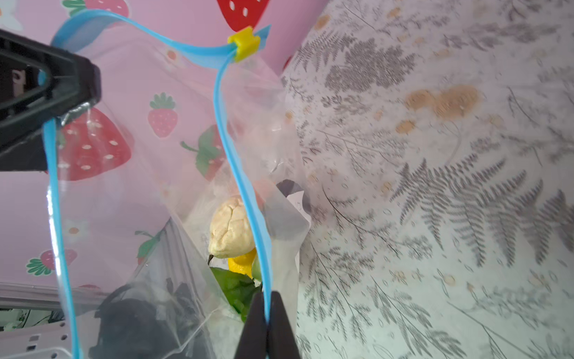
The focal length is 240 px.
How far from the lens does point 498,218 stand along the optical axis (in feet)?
0.766

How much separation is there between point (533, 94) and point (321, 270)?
0.934ft

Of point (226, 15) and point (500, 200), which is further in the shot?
point (226, 15)

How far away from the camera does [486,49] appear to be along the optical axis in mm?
296

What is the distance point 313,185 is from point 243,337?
0.315m

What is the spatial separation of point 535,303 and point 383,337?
123 millimetres

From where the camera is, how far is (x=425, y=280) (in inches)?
9.80

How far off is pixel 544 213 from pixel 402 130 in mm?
152

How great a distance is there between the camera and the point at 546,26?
268mm

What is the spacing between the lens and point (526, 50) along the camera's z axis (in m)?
0.271

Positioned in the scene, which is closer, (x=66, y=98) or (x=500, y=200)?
(x=66, y=98)

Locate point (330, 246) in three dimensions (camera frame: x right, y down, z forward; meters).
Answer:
(0.057, 0.083, 0.323)

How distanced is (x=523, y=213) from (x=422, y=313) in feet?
0.397

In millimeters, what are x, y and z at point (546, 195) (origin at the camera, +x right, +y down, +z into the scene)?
(221, 12, 221)

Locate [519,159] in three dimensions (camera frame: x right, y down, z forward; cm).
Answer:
(21.8, -1.8, 24.0)

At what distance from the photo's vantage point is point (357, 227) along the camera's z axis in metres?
0.310

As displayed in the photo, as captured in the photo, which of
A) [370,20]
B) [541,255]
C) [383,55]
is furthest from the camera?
[370,20]

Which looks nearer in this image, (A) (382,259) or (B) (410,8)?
(A) (382,259)

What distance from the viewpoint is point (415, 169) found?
0.966ft

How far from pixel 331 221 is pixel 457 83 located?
0.735 ft

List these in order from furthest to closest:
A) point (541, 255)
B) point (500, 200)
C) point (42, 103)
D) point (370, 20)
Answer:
point (370, 20), point (500, 200), point (541, 255), point (42, 103)

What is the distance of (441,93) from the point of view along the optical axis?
30.9 cm

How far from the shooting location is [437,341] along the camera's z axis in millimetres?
227
